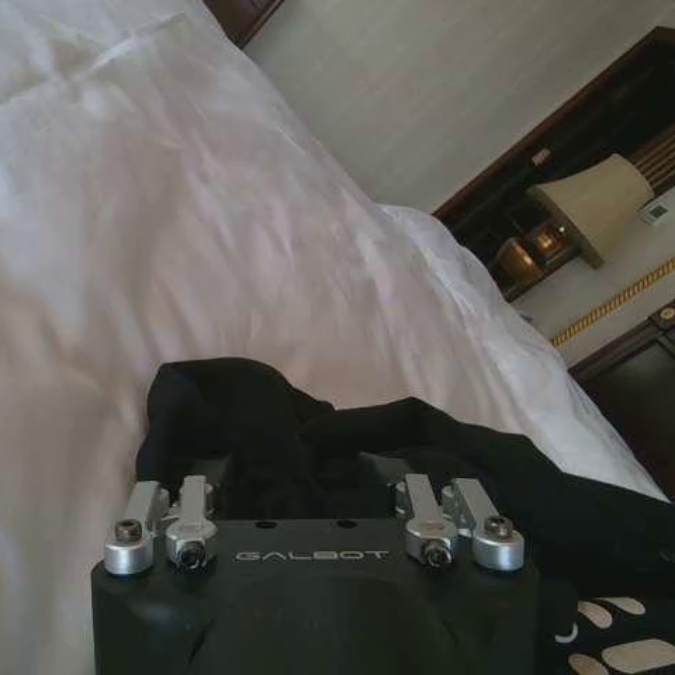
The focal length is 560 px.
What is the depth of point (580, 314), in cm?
219.9
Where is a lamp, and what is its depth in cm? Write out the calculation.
Pixel: (598, 200)
Edge pixels: (564, 228), (635, 166)
Size in the image = √((635 − 564)² + (228 − 166)²) = 94 px
True size ≈ 34.3 cm
Depth = focal length × true size ÷ size in the image = 560 × 34.3 ÷ 94 = 204.3 cm
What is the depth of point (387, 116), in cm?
315.6
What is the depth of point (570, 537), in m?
0.290
